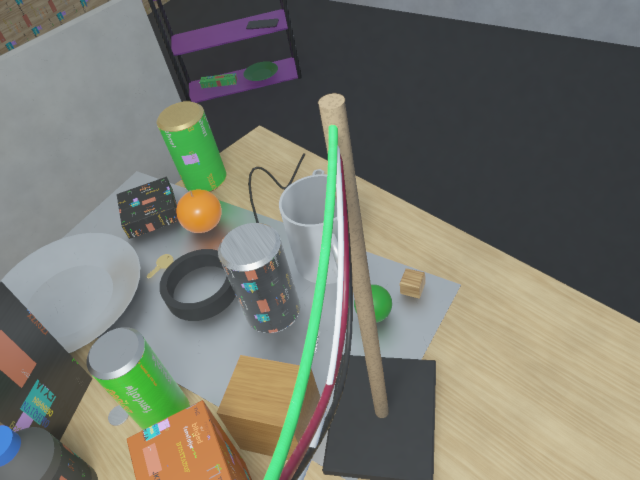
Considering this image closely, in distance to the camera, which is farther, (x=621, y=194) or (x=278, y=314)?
(x=621, y=194)

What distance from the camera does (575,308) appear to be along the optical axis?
1.965 feet

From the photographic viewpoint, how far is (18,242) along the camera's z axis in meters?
1.02

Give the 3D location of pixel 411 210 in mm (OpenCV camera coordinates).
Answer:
(122, -39, 736)

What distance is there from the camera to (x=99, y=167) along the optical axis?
1.07 m

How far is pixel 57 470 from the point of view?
48.6cm

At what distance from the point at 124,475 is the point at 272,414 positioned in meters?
0.19

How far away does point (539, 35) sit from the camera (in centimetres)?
264.3

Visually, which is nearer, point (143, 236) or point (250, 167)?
point (143, 236)

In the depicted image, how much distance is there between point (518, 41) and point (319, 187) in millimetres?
2358

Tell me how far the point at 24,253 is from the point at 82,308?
0.43 m

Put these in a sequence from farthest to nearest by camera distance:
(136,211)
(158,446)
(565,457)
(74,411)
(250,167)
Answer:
(250,167)
(136,211)
(74,411)
(565,457)
(158,446)

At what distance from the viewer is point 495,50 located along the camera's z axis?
261.4 centimetres

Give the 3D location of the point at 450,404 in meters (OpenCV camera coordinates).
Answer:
(0.130, 0.163, 0.549)

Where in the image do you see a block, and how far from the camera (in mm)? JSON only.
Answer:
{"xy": [412, 283], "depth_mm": 624}

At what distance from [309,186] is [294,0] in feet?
9.81

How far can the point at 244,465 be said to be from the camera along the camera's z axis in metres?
0.52

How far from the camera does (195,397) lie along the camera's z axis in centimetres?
59.8
